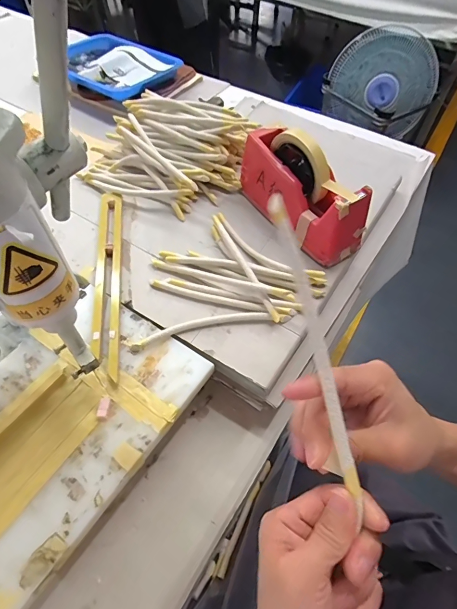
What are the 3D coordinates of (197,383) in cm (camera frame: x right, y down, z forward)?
(-3.4, 8.7, 40.7)

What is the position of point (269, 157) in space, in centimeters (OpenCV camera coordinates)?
(5.4, -19.6, 49.0)

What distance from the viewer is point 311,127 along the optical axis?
732mm

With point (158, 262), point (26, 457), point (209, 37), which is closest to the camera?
point (26, 457)

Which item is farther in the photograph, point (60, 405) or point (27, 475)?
point (60, 405)

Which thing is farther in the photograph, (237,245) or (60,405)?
(237,245)

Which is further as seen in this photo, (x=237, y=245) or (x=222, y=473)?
(x=237, y=245)

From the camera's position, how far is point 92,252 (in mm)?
505

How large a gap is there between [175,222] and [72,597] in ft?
1.47

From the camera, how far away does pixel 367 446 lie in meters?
0.26

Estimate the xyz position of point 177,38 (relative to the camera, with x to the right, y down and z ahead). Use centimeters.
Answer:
(-23.7, -124.2, 172.6)

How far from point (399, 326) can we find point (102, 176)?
5.924ft

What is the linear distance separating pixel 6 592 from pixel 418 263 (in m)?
1.91

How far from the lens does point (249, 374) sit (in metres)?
0.41

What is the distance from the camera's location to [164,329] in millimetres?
433

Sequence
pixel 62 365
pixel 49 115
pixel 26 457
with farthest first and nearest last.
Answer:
1. pixel 62 365
2. pixel 26 457
3. pixel 49 115

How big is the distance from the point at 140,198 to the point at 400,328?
1777 millimetres

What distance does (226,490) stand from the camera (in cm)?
40.4

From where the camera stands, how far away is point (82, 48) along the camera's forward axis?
866 mm

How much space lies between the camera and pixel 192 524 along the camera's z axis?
0.38 metres

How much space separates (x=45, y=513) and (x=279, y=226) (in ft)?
1.40

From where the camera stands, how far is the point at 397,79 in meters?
1.37

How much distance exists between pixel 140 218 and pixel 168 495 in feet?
1.22
